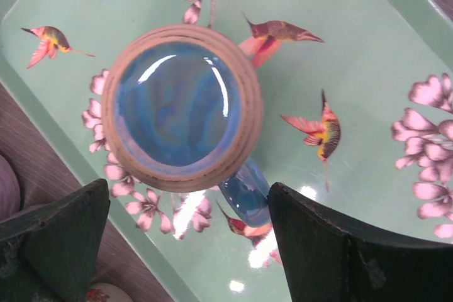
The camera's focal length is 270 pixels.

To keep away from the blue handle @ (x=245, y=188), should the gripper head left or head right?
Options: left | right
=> left
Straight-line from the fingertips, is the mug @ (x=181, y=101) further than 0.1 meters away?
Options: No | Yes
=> No
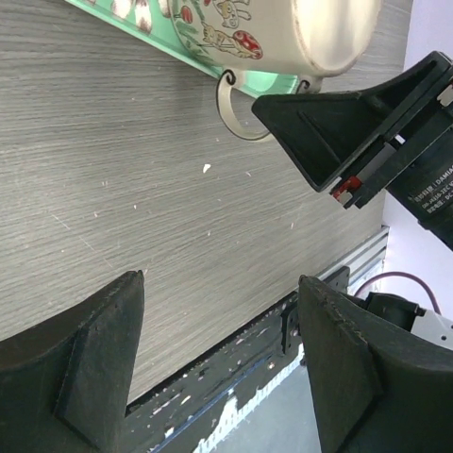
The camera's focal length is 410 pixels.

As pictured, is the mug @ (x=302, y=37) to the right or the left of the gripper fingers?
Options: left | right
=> right
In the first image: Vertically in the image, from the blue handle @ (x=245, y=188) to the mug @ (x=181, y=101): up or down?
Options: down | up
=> up
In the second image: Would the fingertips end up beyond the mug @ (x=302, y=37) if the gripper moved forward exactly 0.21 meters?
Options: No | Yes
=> Yes
